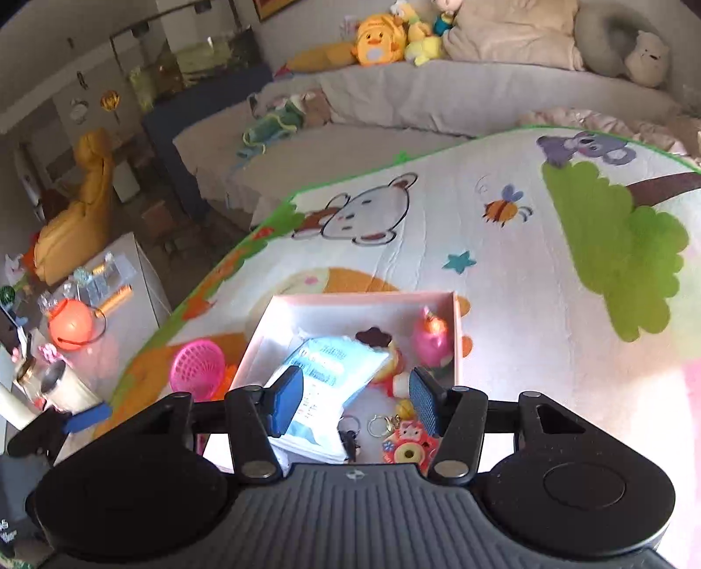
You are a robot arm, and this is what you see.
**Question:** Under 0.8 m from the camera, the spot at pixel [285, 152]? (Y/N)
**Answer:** N

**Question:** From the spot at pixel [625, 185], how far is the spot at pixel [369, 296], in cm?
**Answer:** 34.5 cm

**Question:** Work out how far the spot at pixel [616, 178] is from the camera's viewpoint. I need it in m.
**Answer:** 0.293 m

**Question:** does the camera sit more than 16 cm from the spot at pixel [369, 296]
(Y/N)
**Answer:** Y

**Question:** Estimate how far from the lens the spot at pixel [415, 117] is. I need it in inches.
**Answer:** 43.9 in

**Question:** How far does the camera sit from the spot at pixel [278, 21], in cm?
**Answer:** 155.2 cm

